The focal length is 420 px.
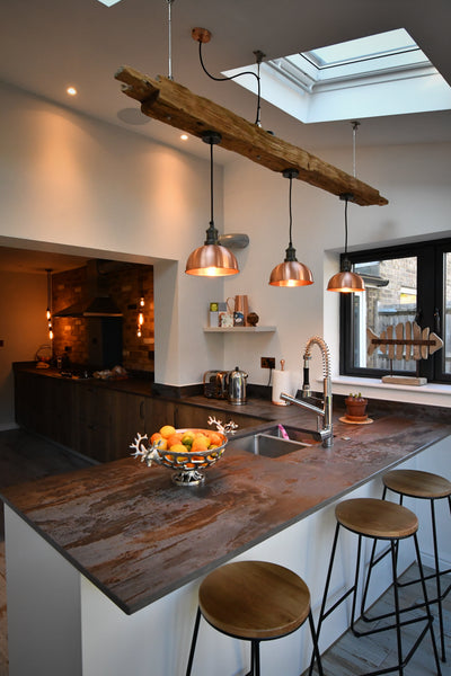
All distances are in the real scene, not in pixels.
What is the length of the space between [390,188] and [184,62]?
1.59 meters

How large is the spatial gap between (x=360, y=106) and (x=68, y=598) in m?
2.72

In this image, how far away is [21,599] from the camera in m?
1.49

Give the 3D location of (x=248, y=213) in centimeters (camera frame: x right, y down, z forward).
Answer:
(21, -115, 390)

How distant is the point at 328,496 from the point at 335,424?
125cm

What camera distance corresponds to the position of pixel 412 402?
2873 millimetres

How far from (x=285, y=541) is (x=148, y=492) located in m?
0.60

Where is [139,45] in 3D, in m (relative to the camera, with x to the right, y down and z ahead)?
(-0.42, -1.44, 2.07)

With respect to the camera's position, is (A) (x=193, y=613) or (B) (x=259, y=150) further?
(B) (x=259, y=150)

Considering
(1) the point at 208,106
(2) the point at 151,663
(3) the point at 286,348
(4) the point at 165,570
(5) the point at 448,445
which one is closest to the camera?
(4) the point at 165,570

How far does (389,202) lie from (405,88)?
2.57 feet

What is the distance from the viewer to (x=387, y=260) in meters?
3.16

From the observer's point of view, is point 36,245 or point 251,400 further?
point 251,400

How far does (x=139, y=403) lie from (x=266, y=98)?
2738 millimetres

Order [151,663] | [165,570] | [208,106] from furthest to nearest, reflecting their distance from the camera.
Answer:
[208,106] > [151,663] > [165,570]

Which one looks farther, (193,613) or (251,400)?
(251,400)

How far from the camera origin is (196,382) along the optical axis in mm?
3883

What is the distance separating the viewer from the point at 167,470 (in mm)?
1841

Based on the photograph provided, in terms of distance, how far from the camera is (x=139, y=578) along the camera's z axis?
41.1 inches

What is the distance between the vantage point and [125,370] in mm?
5355

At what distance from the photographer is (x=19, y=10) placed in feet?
6.17

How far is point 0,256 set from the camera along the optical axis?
5.32 m

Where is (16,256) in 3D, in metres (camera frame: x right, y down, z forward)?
(-2.64, -1.03, 5.32)
